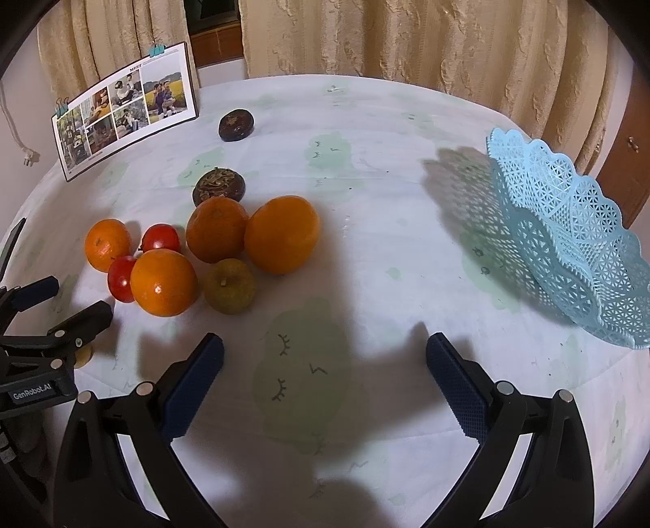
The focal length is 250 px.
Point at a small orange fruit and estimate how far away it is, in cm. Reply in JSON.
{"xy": [283, 232], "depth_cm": 11.6}
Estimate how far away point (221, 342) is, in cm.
10.6
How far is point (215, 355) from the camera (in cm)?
9.8
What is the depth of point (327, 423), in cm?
9.2
